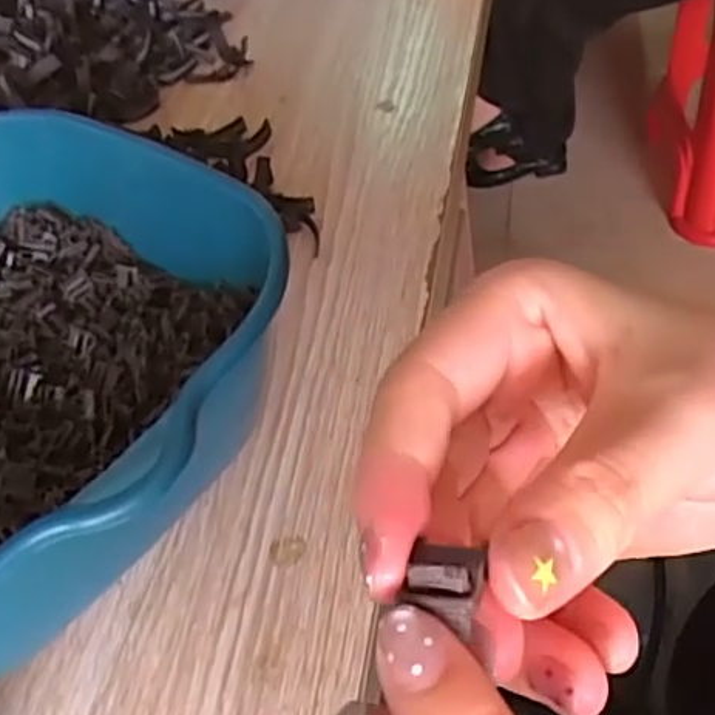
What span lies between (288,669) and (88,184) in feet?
0.722

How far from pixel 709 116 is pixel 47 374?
1.286m

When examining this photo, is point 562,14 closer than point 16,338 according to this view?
No

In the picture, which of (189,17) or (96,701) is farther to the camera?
(189,17)

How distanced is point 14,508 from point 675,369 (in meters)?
0.218

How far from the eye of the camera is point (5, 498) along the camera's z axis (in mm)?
293

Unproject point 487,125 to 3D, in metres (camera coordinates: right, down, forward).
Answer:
(0.220, -0.388, 1.453)

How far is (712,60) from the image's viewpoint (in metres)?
1.308

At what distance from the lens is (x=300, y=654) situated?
28.9 cm

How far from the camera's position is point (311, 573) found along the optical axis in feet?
1.013

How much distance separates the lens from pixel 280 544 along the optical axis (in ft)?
1.045

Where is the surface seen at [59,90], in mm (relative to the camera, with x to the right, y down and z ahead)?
(-169, -153, 522)

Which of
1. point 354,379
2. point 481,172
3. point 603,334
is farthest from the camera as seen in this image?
point 481,172

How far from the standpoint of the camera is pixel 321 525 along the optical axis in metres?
0.321

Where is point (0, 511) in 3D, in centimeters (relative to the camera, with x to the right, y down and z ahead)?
(-11.1, 4.9, 28.9)

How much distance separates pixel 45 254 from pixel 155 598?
0.162 meters

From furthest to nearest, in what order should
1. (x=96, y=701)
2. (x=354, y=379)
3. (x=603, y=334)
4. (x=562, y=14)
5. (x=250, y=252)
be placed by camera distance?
(x=562, y=14), (x=354, y=379), (x=250, y=252), (x=96, y=701), (x=603, y=334)

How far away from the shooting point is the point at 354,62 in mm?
545

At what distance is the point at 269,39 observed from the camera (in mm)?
589

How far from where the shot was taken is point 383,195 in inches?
17.61

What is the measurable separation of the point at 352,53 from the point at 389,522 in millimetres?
477

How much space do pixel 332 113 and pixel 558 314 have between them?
14.67 inches

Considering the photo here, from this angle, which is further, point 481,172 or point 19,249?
point 481,172
